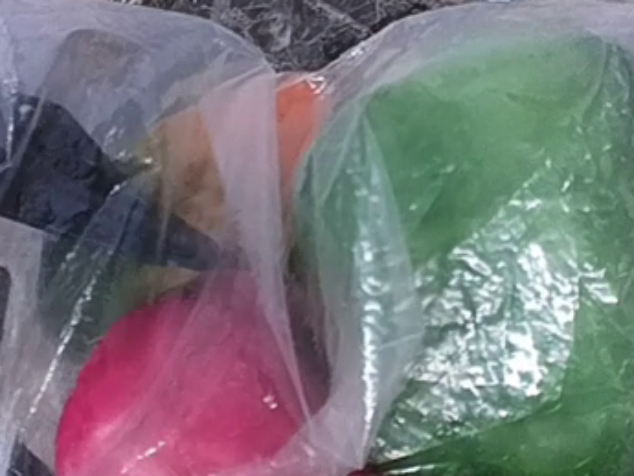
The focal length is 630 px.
Q: For this image, determine the depth of point (364, 342). I need it in inches.
A: 3.5 in
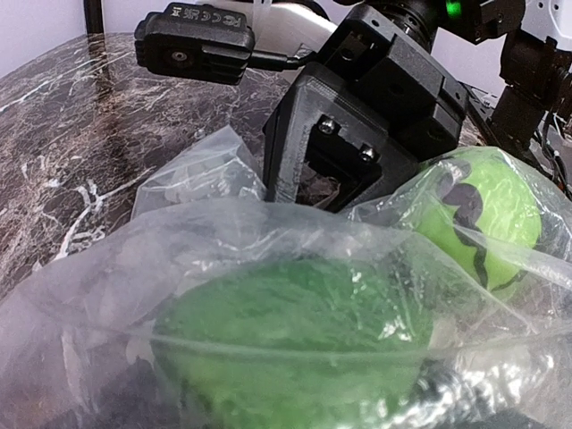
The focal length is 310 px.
Q: For this image, determine the depth of point (351, 133). I need it in inches.
A: 4.8 in
